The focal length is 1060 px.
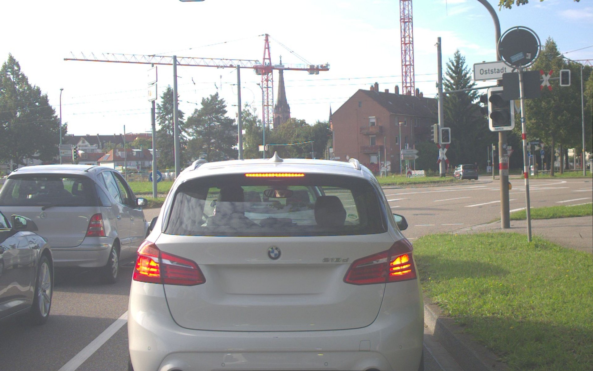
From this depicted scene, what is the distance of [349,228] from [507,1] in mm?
4386

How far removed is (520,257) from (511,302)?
4.90 metres

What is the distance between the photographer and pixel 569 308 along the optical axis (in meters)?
9.74

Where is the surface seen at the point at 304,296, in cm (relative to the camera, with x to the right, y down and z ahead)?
(5, 63, 586)

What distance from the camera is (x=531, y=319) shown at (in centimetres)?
919

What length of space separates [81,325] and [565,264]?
263 inches

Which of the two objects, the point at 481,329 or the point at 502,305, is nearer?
the point at 481,329

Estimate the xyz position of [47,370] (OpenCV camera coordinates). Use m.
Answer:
(-1.87, 1.42, 8.01)

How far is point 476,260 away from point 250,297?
9333 millimetres

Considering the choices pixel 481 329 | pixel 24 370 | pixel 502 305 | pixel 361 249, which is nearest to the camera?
pixel 361 249

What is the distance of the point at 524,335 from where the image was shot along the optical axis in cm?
816

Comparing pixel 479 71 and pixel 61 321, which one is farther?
pixel 479 71

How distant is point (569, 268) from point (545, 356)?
19.9 ft

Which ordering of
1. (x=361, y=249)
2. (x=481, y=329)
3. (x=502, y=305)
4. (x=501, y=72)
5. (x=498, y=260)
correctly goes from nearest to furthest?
(x=361, y=249) < (x=481, y=329) < (x=502, y=305) < (x=498, y=260) < (x=501, y=72)

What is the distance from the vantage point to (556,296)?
10.5 m

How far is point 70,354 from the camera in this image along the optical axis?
874cm

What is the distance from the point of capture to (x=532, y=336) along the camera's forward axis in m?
8.22

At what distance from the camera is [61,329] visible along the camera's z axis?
10125 mm

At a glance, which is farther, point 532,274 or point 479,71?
point 479,71

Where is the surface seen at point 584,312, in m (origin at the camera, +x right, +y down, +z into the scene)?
(2.60, 1.16, 9.49)

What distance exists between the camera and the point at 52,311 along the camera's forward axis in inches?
403

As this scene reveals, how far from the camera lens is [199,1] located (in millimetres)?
23097

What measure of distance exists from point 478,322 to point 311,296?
380 centimetres
